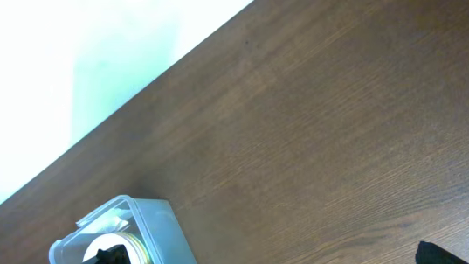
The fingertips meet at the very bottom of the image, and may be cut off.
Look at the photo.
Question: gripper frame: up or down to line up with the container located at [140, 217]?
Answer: down

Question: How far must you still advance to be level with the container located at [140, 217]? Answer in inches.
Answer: 10.0 in

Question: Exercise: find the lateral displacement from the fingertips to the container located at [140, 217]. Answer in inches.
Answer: 7.1 in left

